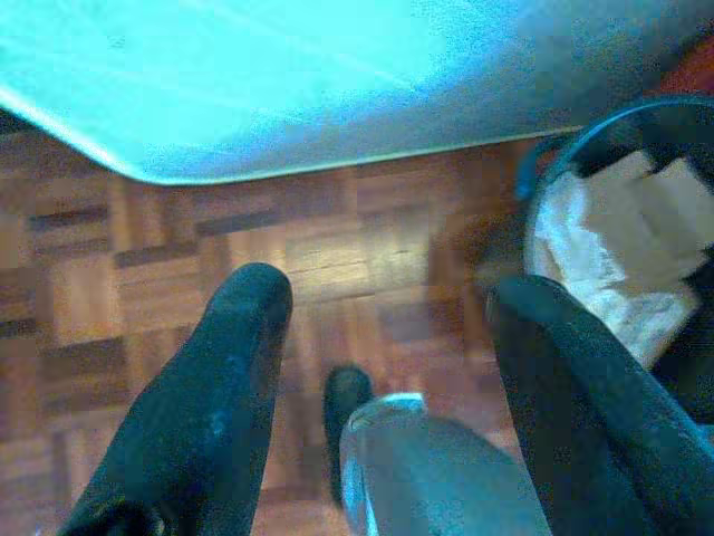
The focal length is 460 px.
Compare the spot at pixel (277, 207) with the bin @ (546, 180): which one is closer to the camera? Tell me briefly. Answer: It's the bin @ (546, 180).
How far is the spot at pixel (66, 322) located from the bin @ (546, 180) in cm? Roughly is fine. Tell me briefly. Answer: Looks like 65 cm.
Depth-wise, the spot at pixel (322, 65) or the spot at pixel (657, 264): which comes first? Tell me briefly. Answer: The spot at pixel (322, 65) is in front.
From where this photo was taken, how far away is the spot at pixel (125, 108) in cm? Roughly is fine. Tell me briefly. Answer: 41 cm, roughly.
